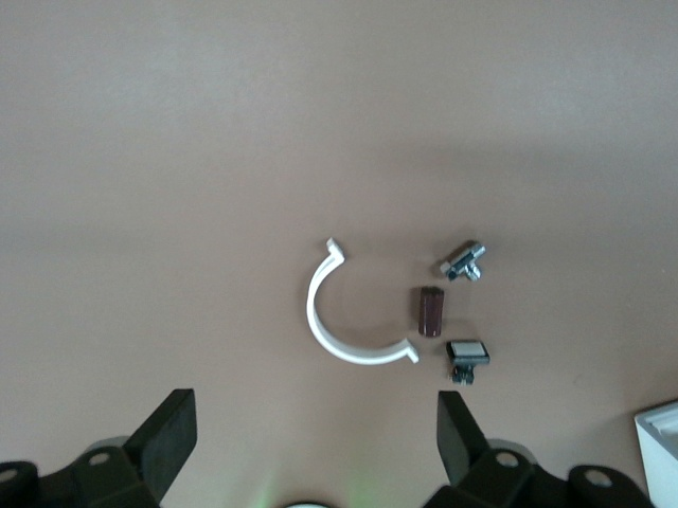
<question>Suppose you drive the end effector forward by 0.68 metres. Would you still come up short of the white clip at column 332, row 344?</question>
<answer>no</answer>
